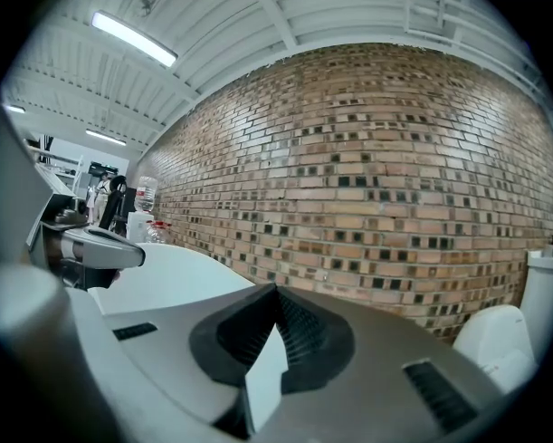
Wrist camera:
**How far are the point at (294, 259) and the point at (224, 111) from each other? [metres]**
1.375 metres

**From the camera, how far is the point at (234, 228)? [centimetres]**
79.4 centimetres

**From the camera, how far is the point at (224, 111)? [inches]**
39.6 inches

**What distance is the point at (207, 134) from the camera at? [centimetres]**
107.3 centimetres

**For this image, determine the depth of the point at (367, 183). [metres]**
0.500 metres

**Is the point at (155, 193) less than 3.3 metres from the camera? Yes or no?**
yes

